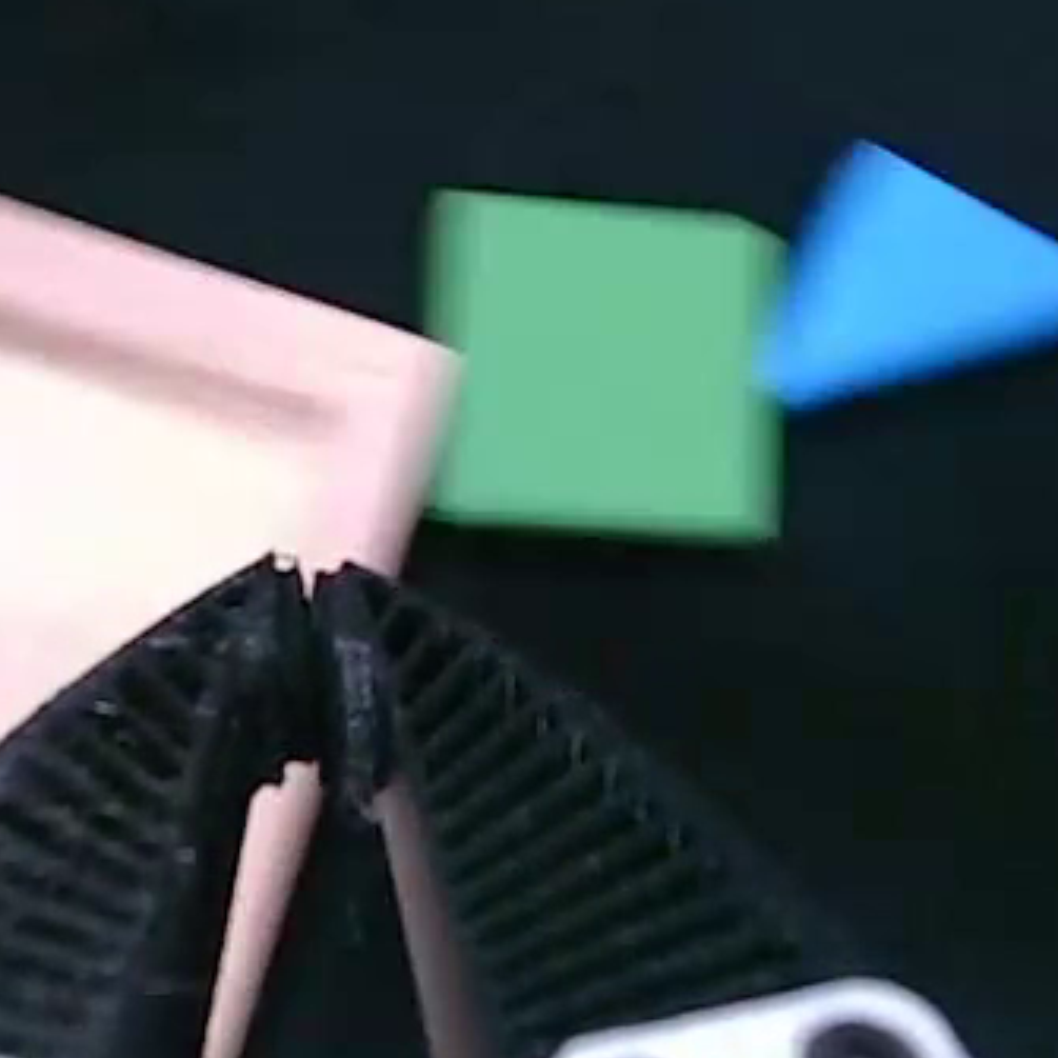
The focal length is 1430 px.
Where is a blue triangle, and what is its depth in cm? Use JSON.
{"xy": [914, 279], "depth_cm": 16.5}
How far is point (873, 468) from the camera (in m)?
0.168
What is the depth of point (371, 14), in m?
0.172
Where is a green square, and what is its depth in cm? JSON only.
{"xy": [614, 412], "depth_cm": 15.6}
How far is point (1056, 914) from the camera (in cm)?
16.0
